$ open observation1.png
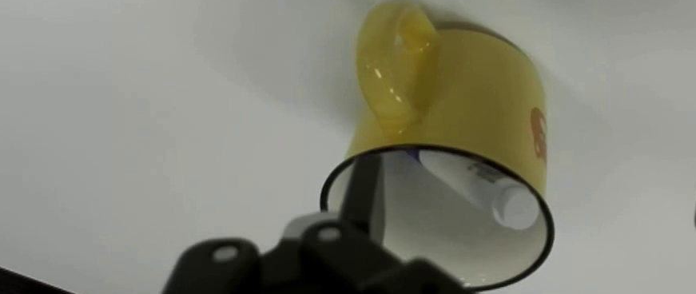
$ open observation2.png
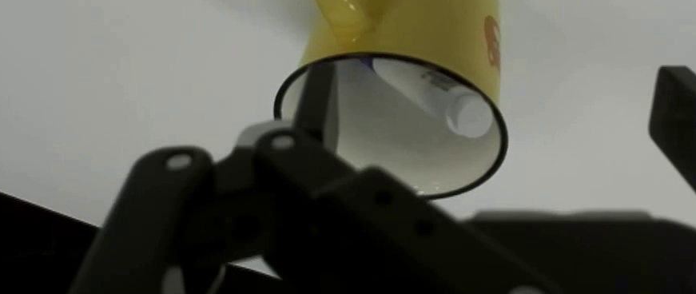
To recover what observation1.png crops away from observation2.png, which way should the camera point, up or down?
down
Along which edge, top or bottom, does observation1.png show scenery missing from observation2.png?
top
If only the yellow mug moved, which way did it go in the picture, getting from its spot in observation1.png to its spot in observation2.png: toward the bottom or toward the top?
toward the top
